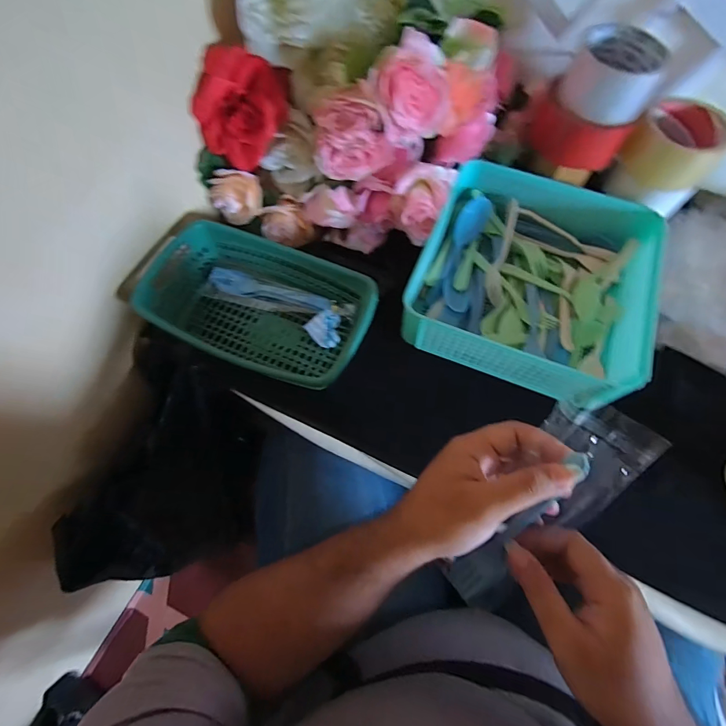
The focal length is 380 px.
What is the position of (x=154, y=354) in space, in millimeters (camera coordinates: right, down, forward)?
(-275, -12, 506)

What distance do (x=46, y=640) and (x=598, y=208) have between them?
0.973 m

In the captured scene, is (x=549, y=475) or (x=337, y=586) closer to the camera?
(x=549, y=475)

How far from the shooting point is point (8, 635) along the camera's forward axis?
1.608ft

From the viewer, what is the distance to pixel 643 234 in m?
0.463

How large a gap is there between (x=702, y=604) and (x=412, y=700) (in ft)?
1.118

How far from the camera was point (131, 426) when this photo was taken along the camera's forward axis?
527 millimetres

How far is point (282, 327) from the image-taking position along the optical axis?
0.470 m

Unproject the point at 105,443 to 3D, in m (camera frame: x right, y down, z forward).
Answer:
(-0.337, 0.106, 0.502)

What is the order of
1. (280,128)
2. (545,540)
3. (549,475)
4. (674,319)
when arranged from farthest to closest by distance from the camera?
(674,319)
(280,128)
(545,540)
(549,475)

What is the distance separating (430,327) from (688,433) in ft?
1.055

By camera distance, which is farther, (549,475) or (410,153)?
(410,153)

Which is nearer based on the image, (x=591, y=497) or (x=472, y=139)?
(x=591, y=497)

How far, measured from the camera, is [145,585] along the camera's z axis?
2.593ft

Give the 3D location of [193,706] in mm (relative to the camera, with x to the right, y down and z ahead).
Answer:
(-111, 225, 251)

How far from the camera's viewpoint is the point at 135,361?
0.491 metres

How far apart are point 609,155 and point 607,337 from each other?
0.676ft

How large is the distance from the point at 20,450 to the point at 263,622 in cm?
33.2

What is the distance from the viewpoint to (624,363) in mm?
405

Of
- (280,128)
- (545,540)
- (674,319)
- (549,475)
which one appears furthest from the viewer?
(674,319)

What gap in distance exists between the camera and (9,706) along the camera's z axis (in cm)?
55.2

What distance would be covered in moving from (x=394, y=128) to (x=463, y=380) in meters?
0.276

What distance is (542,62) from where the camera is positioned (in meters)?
0.467
